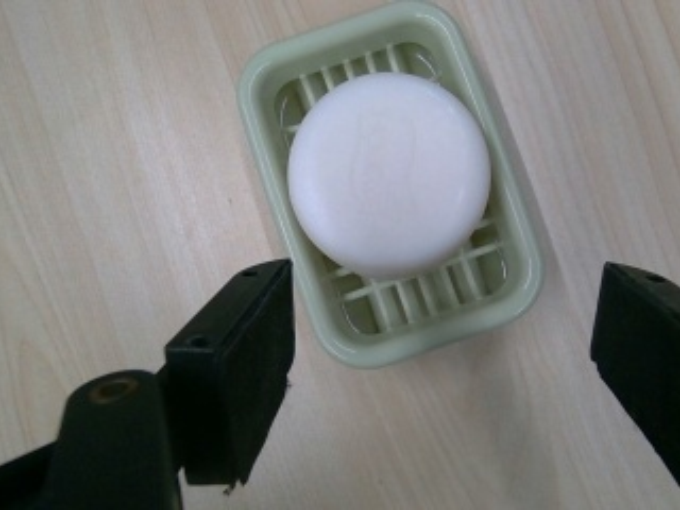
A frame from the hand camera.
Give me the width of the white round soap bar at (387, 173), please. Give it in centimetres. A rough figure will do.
6
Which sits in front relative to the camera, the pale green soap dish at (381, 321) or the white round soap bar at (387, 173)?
white round soap bar
